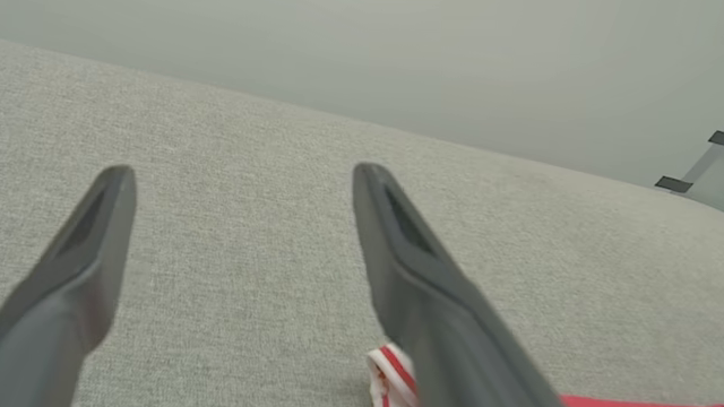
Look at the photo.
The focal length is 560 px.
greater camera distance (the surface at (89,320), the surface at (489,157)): the surface at (489,157)
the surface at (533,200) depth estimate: 49.5 centimeters
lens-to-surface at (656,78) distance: 84.1 centimeters
